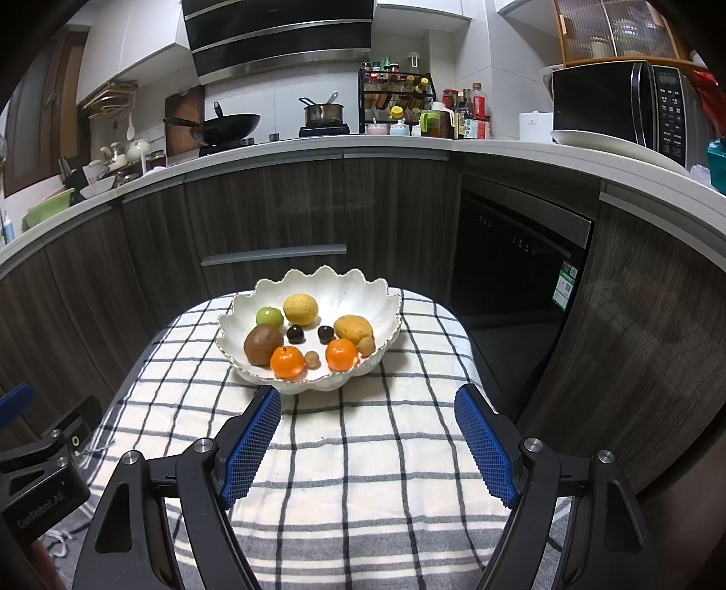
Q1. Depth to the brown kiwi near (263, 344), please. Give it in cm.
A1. 37.9cm or so.

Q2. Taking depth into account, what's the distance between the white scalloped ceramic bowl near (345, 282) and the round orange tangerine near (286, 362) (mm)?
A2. It comes to 213mm.

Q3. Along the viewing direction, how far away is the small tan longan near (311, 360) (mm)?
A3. Estimated at 389mm.

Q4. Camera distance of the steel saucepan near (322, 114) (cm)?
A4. It's 90.6cm away.

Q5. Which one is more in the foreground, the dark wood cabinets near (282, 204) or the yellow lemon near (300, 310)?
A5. The yellow lemon, it seems.

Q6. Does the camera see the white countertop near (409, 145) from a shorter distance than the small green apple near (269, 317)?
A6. No

